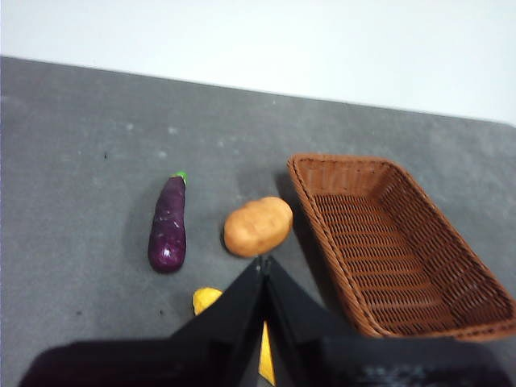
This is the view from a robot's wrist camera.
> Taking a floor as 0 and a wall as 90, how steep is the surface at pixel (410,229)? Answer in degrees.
73
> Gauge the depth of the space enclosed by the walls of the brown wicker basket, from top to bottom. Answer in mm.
57
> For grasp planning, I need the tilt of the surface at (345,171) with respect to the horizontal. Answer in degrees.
79
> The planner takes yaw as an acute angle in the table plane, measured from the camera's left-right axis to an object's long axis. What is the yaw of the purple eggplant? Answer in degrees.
83
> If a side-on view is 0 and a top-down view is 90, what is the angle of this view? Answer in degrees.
39
